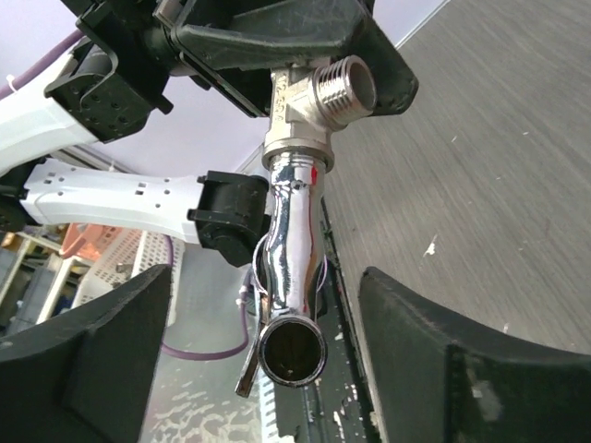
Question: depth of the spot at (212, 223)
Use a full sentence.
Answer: In camera coordinates, the spot at (212, 223) has a depth of 403 mm.

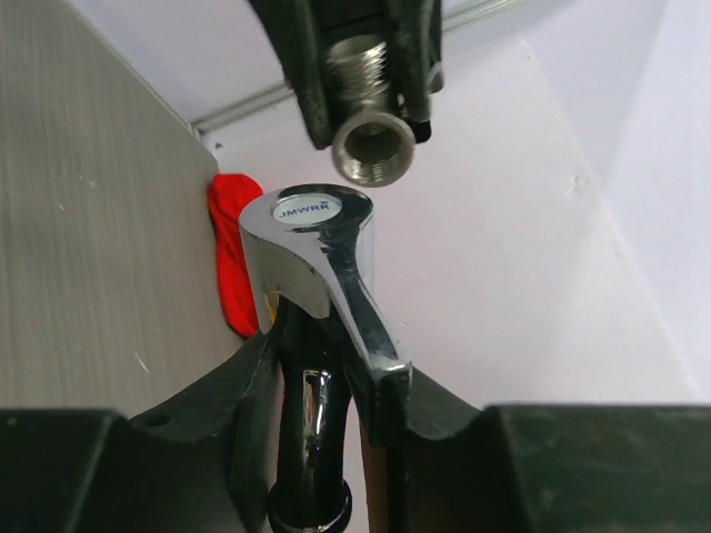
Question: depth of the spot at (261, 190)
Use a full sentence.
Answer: In camera coordinates, the spot at (261, 190) has a depth of 831 mm.

